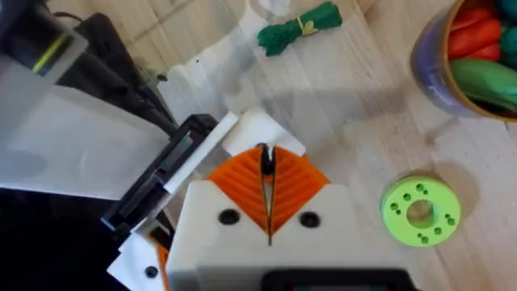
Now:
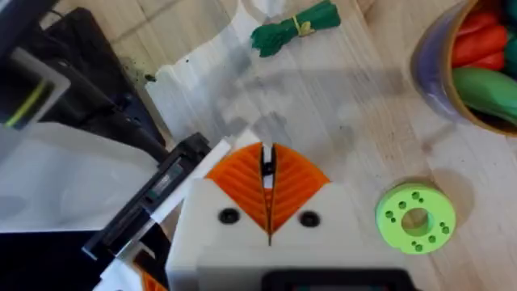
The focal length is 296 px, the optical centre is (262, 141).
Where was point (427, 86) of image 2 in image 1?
[427, 78]
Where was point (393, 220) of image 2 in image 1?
[398, 212]
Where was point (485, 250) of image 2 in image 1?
[492, 243]
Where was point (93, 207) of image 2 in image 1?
[114, 178]
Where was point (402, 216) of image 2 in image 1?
[407, 208]
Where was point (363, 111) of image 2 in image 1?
[366, 106]
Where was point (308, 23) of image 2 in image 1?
[311, 22]
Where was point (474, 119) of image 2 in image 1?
[472, 105]
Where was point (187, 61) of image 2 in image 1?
[196, 61]
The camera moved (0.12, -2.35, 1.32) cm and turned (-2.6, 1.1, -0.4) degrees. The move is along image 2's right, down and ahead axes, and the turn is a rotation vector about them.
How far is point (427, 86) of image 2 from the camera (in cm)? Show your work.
Match in image 1: (427, 78)
Lens distortion: small
Without the rotation = (427, 78) rotated by (2.6, -1.1, 0.4) degrees = (422, 66)
Shift in y = 66 − 86 = -20 px
Pixels from centre = 66 − 141 = -75 px
Depth = (focal length × move down − pixels from centre × move ahead) ÷ shift = (296 × (-2.35) − (-75) × 1.32) ÷ (-20) = (-695.6 − (-99)) ÷ (-20) = -596.6 ÷ (-20) = 29.8 cm
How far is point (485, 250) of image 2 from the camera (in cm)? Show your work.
Match in image 1: (492, 243)
Lens distortion: small
Without the rotation = (492, 243) rotated by (2.6, -1.1, 0.4) degrees = (479, 228)
Shift in y = 228 − 250 = -22 px
Pixels from centre = 228 − 141 = 87 px
Depth = (focal length × move down − pixels from centre × move ahead) ÷ shift = (296 × (-2.35) − 87 × 1.32) ÷ (-22) = (-695.6 − 114.84) ÷ (-22) = -810.44 ÷ (-22) = 36.8 cm
